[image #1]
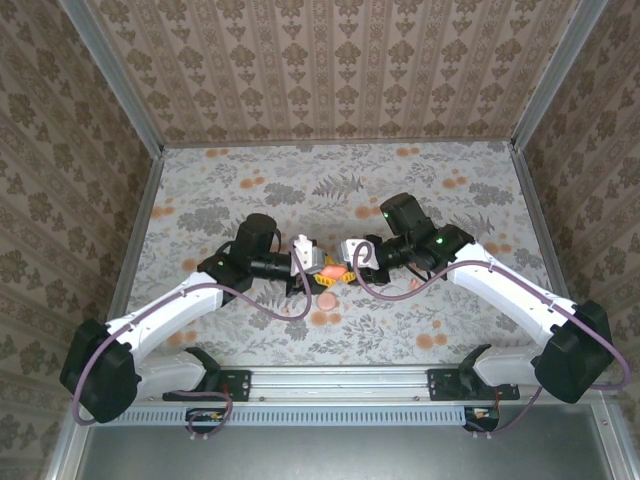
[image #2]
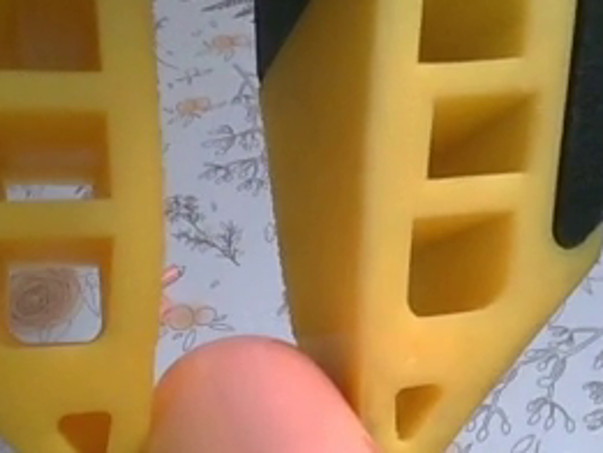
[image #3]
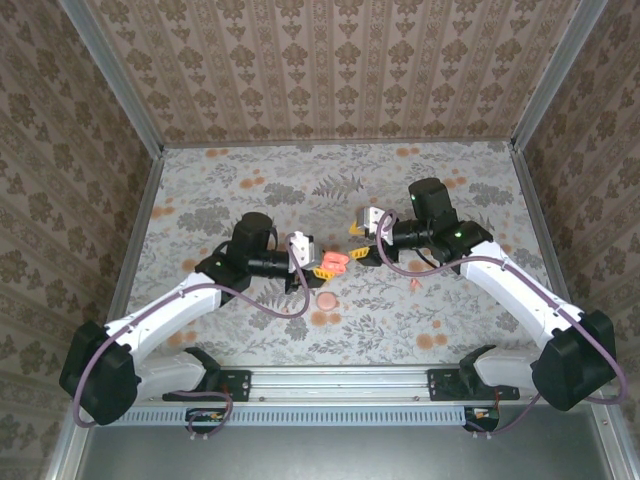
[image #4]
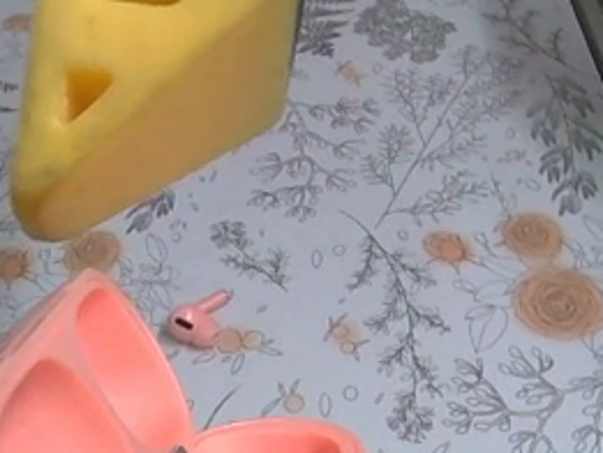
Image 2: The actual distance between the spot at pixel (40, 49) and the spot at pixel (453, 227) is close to 1.7 inches.
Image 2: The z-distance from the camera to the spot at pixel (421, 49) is 3.6 inches.
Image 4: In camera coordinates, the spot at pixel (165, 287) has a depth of 15.8 inches.
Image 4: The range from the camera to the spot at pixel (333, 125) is 18.8 inches.
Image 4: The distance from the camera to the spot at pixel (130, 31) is 3.5 inches.
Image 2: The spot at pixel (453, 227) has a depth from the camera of 3.5 inches.
